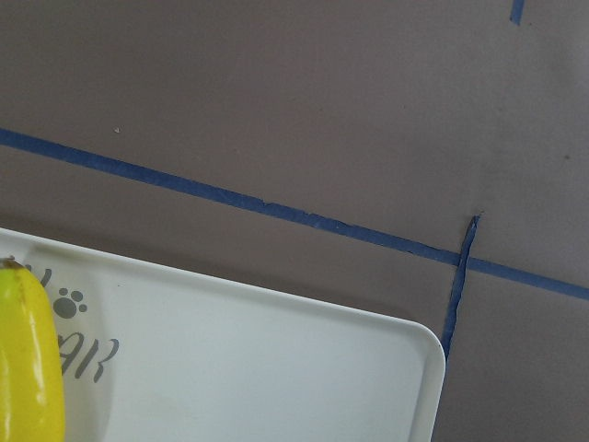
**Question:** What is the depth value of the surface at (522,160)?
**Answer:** 35.9 cm.

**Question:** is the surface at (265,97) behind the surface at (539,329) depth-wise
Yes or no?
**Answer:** No.

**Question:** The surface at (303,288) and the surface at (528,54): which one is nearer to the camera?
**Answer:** The surface at (303,288).

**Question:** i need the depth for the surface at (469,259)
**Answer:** 34.6 cm.

